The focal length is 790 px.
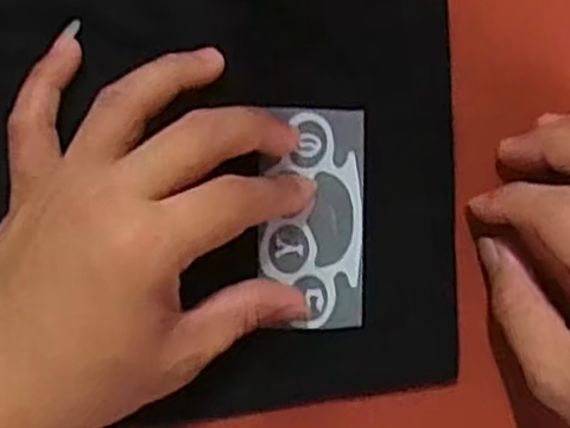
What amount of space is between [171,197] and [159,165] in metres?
0.014

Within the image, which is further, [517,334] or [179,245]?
[517,334]

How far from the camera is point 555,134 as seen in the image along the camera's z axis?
317 millimetres

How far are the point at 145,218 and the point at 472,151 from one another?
0.147 m

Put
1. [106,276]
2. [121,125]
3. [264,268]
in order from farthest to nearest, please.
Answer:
1. [264,268]
2. [121,125]
3. [106,276]

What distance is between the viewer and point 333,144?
0.331 metres

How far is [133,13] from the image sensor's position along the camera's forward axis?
1.071 feet

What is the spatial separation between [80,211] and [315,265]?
103mm

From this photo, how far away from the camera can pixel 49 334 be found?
25.7 cm

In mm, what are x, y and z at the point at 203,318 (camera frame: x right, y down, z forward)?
(-30, 38, 291)

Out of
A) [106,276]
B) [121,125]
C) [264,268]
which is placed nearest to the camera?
[106,276]

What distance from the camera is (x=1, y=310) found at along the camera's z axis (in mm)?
262

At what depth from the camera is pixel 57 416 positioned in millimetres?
259

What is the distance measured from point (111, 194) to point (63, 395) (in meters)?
0.067

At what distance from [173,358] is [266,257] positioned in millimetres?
63

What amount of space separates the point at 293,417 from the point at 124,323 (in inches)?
3.82

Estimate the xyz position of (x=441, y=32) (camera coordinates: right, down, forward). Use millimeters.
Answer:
(66, -77, 335)

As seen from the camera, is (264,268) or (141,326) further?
(264,268)

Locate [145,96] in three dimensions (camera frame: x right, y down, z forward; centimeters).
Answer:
(-5.2, -4.4, 29.7)

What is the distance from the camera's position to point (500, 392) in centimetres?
32.9

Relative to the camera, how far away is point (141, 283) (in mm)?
263

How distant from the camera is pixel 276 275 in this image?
32.4 centimetres

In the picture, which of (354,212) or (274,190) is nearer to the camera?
(274,190)
